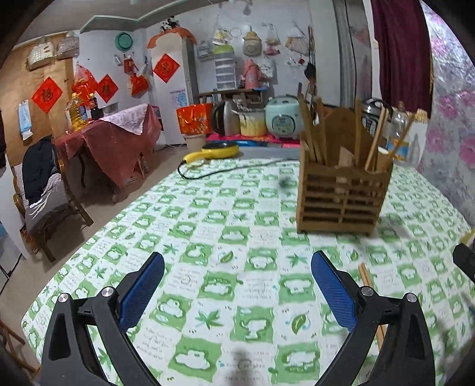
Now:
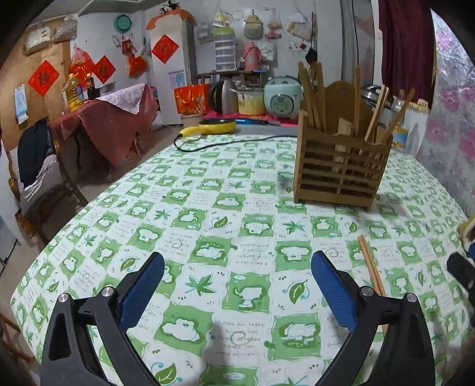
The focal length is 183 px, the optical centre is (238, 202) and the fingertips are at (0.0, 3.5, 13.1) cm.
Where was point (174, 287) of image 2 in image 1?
[184, 321]
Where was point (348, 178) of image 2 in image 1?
[349, 208]
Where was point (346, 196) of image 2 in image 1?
[348, 224]
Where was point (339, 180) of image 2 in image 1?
[340, 210]
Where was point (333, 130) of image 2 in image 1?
[334, 161]
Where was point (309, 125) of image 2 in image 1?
[310, 159]
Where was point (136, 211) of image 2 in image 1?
[144, 245]
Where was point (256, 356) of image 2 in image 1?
[261, 380]
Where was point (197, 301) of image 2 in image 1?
[207, 334]
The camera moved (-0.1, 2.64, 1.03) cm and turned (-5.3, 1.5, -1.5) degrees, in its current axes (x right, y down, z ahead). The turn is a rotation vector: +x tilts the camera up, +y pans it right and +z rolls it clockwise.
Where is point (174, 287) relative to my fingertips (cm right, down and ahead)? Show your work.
In image 1: (184, 321)
Lens distortion: too large to triangulate
Depth by eye ~ 16.0 cm
Right of the camera ~ -6.4 cm
Down from the camera ~ 8.5 cm
From the fingertips = (right, down, depth) - fingertips = (-6.4, 8.5, 16.0) - (0.0, 3.5, 13.1) = (-6.4, 5.0, 2.9) cm
Between the fingers? no
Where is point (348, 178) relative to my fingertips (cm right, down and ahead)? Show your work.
In image 1: (349, 208)
Lens distortion: too large to triangulate
Depth by eye ~ 23.6 cm
Right of the camera ~ 16.5 cm
Down from the camera ~ -3.6 cm
From the fingertips = (right, down, depth) - fingertips = (16.5, -3.6, 23.6) - (0.0, 3.5, 13.1) = (16.5, -7.1, 10.5) cm
Between the fingers? no
